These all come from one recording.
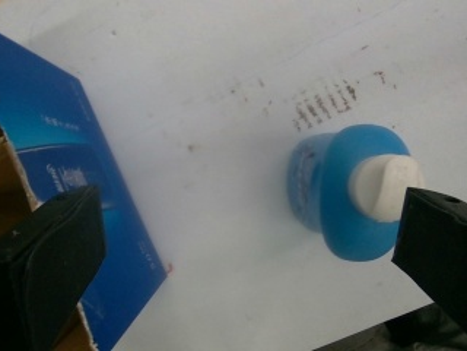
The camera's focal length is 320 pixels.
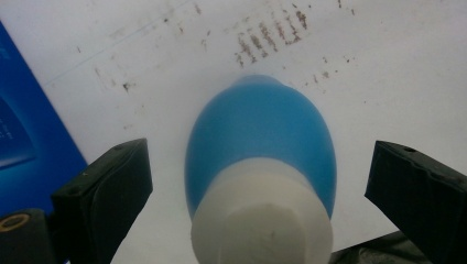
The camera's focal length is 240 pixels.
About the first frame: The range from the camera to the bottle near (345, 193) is 17.5 cm.
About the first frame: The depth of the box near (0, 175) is 23.9 cm.
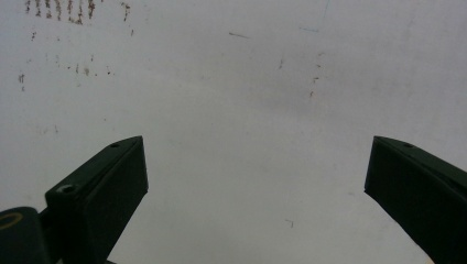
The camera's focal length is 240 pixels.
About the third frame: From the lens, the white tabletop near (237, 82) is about 18.6 cm away.
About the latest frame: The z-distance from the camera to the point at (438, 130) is 16.3 cm.
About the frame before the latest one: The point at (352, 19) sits 21.0 cm from the camera.
